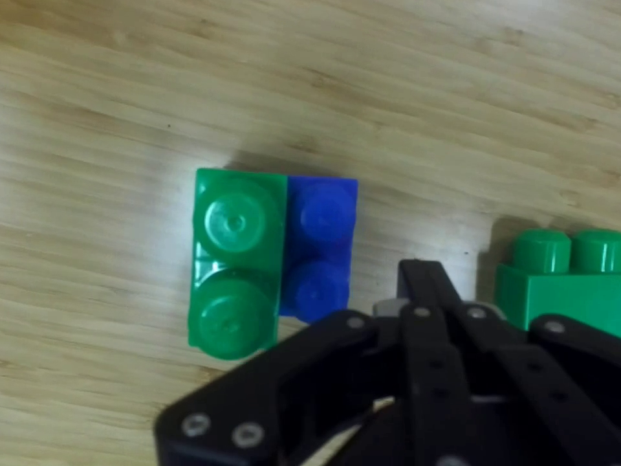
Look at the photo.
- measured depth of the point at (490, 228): 252 mm.
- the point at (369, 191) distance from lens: 244 mm.
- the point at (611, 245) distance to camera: 234 mm.
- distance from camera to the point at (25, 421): 249 mm.
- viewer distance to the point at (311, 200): 183 mm.
